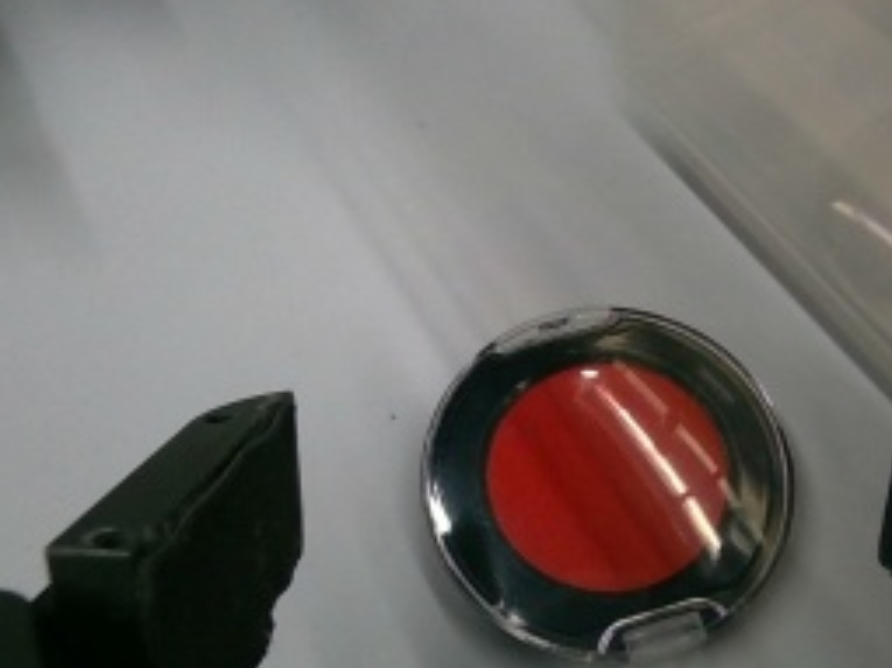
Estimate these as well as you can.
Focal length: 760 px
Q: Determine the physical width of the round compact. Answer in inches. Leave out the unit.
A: 2.4
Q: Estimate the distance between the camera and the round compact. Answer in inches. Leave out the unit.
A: 5.1
